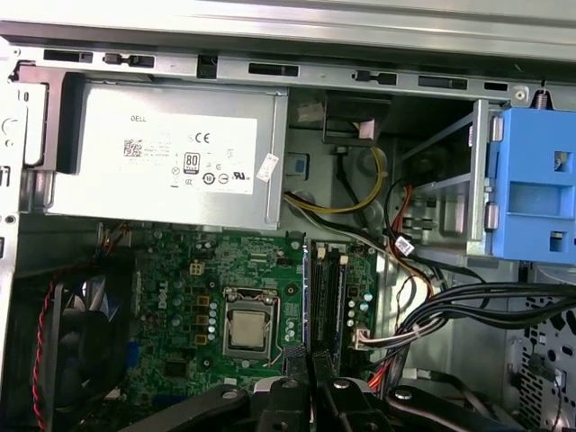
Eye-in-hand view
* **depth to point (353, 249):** 33.4 centimeters.
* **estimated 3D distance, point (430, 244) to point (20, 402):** 33.3 centimeters.
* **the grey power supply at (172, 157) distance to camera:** 20.1 centimeters.
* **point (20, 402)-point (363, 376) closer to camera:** Point (20, 402).
